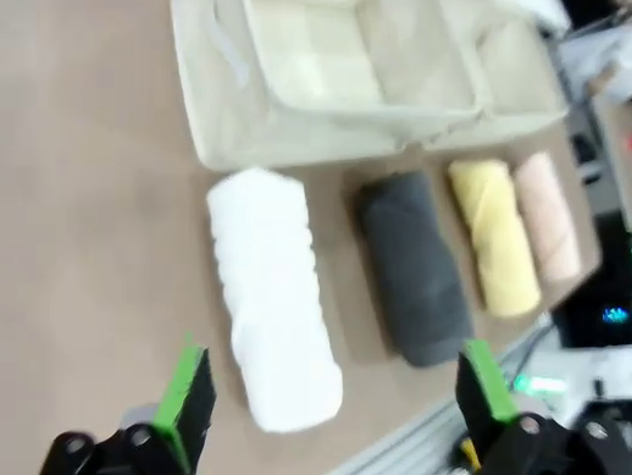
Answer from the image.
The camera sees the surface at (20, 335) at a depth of 285 millimetres.
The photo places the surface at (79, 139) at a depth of 338 millimetres.
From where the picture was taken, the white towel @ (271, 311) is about 341 millimetres away.
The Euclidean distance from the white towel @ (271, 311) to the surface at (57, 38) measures 318 millimetres.
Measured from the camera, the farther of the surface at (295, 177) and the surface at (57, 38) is the surface at (295, 177).
